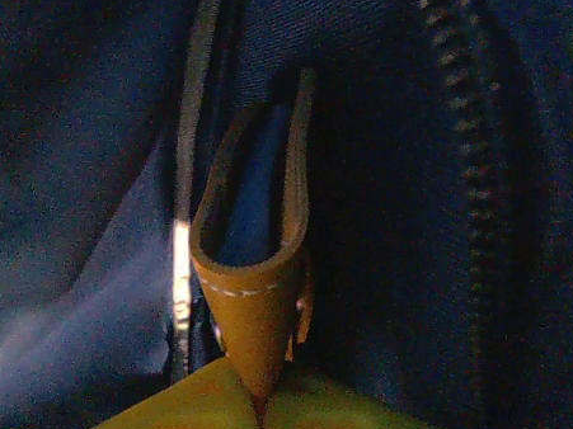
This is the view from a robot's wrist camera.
How much is the distance from the spot at <233, 420> to the spot at <369, 408>? [m]
My estimate is 0.020m.
How far into the scene is the spot at <229, 305>, counting from the camera? [m]
Looks like 0.068m.
The spot at <233, 420> — depth? [m]
Roughly 0.069m from the viewpoint.
Work out how far the spot at <211, 416> is from the spot at <282, 397>. [m]
Around 0.011m.
What distance separates the spot at <262, 399> from the spot at <170, 422>? [m]
Estimated: 0.014m.
what depth is the spot at <211, 416> at
[m]
0.071m, roughly.
What's the depth to the spot at <170, 422>? [m]
0.070m, roughly.
